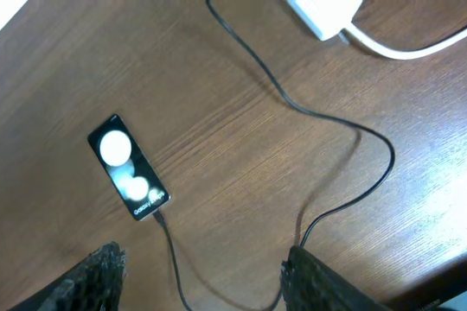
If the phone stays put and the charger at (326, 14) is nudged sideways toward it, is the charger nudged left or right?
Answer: left
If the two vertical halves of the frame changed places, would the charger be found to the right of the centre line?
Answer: no
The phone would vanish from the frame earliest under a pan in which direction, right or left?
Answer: right
